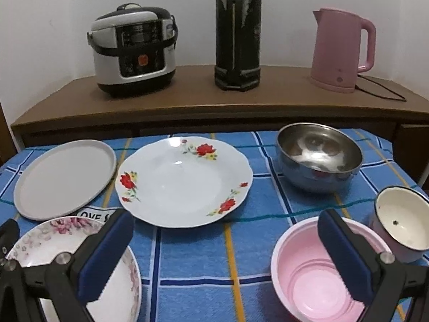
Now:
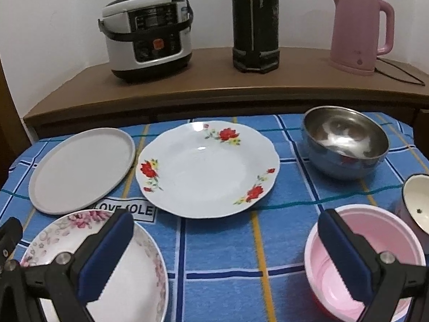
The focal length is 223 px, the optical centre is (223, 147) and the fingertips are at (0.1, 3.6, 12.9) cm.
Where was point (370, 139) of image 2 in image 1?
[344, 154]
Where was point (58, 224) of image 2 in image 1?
[40, 229]
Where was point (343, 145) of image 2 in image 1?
[317, 160]
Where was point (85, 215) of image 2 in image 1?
[67, 221]
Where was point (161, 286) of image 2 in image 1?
[135, 291]
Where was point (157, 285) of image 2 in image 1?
[132, 289]
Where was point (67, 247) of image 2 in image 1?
[51, 250]
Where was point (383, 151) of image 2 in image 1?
[357, 164]
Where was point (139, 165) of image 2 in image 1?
[119, 176]
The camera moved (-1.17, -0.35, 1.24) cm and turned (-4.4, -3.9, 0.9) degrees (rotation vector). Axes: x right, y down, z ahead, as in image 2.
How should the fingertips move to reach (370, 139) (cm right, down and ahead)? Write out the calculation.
In image 1: (344, 154)
Lens distortion: too large to triangulate
Depth by eye ≈ 27.4 cm
Right of the camera ≈ 21.3 cm
Down from the camera ≈ -1.2 cm
From the fingertips = (right, down, depth) - fingertips = (21.3, -1.2, 27.4) - (0.1, 3.6, 12.9) = (21.2, -4.8, 14.5) cm
Between the fingers? no
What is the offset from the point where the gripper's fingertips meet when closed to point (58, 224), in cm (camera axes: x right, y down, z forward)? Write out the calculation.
In image 1: (40, 229)
Lens distortion: too large to triangulate
Depth by eye ≈ 18.9 cm
Right of the camera ≈ -18.7 cm
Down from the camera ≈ 8.6 cm
From the fingertips = (right, down, depth) - fingertips = (-18.7, 8.6, 18.9) - (0.1, 3.6, 12.9) = (-18.8, 5.0, 6.0) cm
Between the fingers? no
